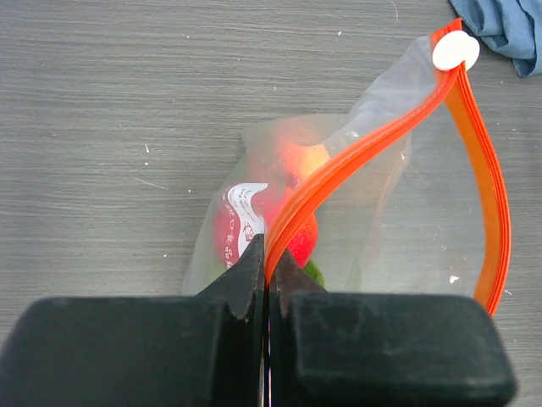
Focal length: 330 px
**The spot at (54,147) — depth? Round it.**
0.35 meters

**what depth is the spot at (243,136) at
Round it.**
0.37 meters

**What's the range from the camera to the spot at (447,203)? Round it.**
0.38 meters

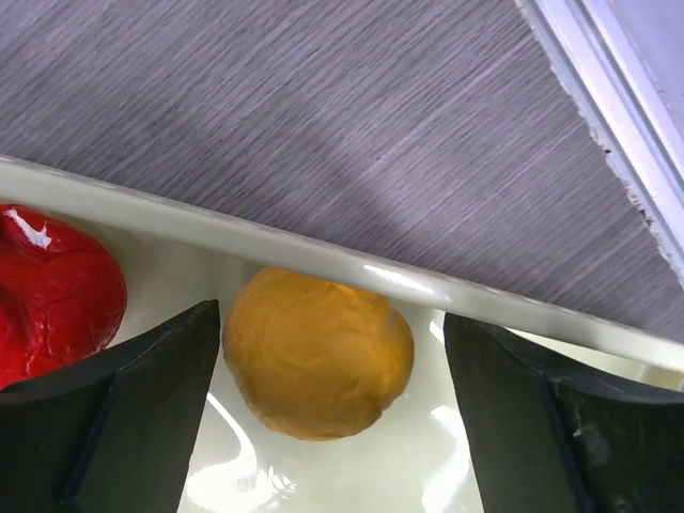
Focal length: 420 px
**The spot at (565,218) — depth? Round it.**
0.16 meters

**what depth is the spot at (583,228) at
Round it.**
0.17 meters

**What's the range from the camera to the spot at (34,187)? Round it.**
0.06 meters

